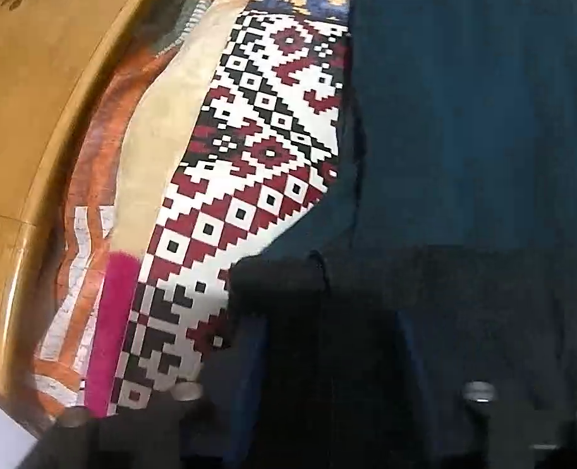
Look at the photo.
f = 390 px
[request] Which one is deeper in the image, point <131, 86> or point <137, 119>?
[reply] Probably point <131, 86>.
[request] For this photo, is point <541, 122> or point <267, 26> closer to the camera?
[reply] That's point <541, 122>.
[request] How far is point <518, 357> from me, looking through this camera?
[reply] 10.0 centimetres from the camera.
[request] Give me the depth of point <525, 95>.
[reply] About 14.7 centimetres from the camera.
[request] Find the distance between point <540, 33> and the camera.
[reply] It's roughly 16.0 centimetres from the lens.
